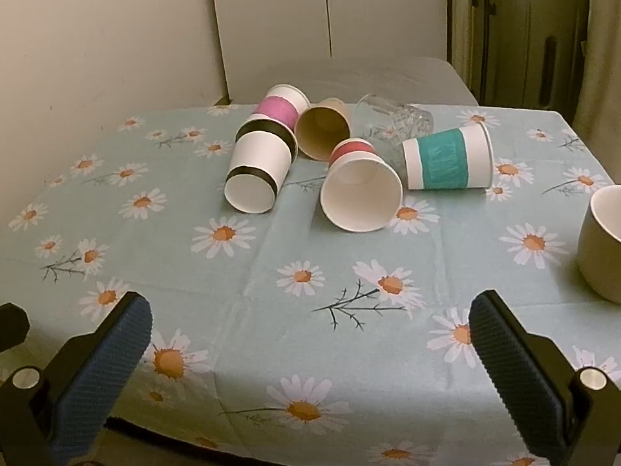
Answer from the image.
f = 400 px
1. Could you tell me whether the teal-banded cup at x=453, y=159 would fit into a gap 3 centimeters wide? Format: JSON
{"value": false}
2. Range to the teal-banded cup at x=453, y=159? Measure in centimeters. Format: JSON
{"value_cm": 38.0}
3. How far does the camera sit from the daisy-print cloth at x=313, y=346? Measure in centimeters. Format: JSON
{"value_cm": 26.9}
